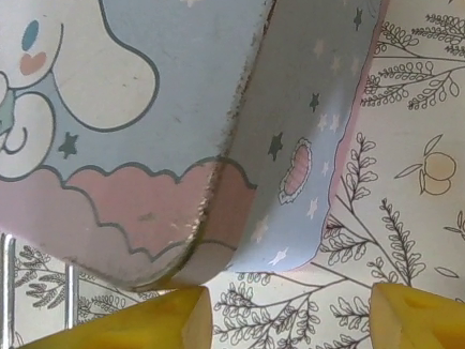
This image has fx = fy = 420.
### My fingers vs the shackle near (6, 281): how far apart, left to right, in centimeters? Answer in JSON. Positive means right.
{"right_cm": -13.0}

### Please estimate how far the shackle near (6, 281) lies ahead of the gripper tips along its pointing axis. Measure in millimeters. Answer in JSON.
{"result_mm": 79}

